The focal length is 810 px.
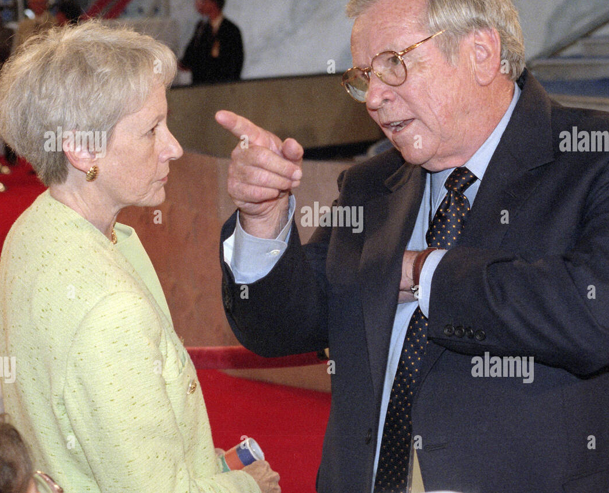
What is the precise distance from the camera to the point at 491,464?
5.00ft

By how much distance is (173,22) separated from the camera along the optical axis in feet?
34.8

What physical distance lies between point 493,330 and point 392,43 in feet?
2.05

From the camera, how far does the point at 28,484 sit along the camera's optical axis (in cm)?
123

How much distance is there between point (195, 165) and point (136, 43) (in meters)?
2.38

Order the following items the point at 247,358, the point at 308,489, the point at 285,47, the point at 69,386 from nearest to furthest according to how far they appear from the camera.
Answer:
the point at 69,386 → the point at 247,358 → the point at 308,489 → the point at 285,47

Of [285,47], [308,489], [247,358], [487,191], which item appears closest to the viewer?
[487,191]

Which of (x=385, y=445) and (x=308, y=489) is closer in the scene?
(x=385, y=445)

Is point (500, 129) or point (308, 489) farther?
point (308, 489)

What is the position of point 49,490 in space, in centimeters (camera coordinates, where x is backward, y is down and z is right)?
(-134, 40, -42)

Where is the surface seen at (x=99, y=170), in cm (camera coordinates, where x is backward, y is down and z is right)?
(-152, -14, -38)

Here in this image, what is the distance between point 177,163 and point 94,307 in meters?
2.64

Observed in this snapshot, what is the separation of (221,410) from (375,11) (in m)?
2.52

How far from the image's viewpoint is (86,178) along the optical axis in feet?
5.01

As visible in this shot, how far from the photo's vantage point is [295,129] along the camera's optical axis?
7618mm

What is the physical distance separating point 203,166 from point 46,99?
2.40m

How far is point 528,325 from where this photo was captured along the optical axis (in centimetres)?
146

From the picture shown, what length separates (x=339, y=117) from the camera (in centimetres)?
793

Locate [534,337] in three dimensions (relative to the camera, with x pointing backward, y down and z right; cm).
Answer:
(-146, 17, 42)

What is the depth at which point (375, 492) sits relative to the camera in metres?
1.68

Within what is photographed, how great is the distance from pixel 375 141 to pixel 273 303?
666 cm

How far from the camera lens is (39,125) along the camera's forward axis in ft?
4.83

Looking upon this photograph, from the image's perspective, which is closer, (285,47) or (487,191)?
(487,191)
